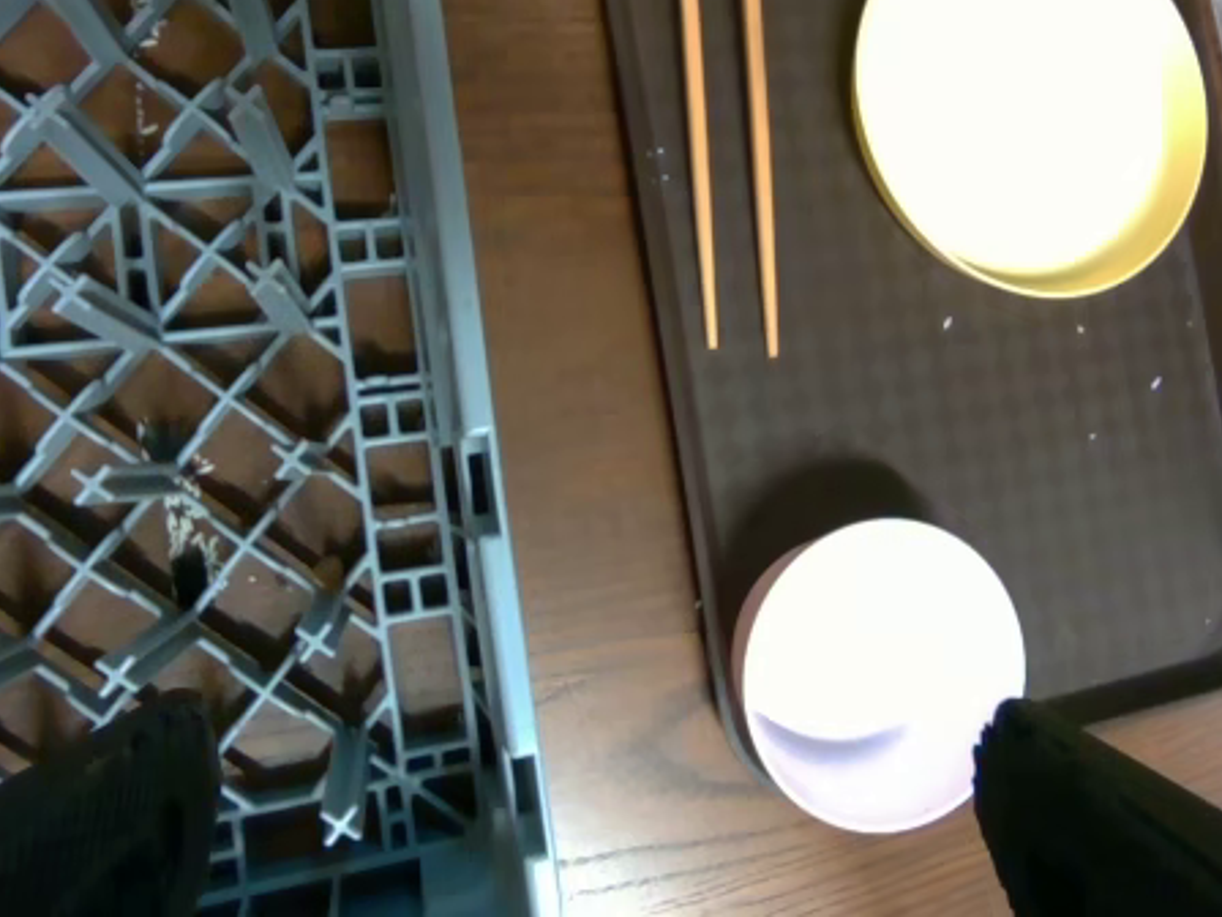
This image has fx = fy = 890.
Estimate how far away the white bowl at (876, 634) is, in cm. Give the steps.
True span ≈ 11.9 cm
Edge pixels: (827, 538), (942, 815)
Apparent span = sqrt((942 - 827)^2 + (815 - 538)^2) = 300 px
Depth = focal length * true span / apparent span = 890 * 11.9 / 300 = 35.3 cm
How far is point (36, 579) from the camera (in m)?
0.316
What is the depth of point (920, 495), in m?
0.398
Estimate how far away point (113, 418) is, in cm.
32.3
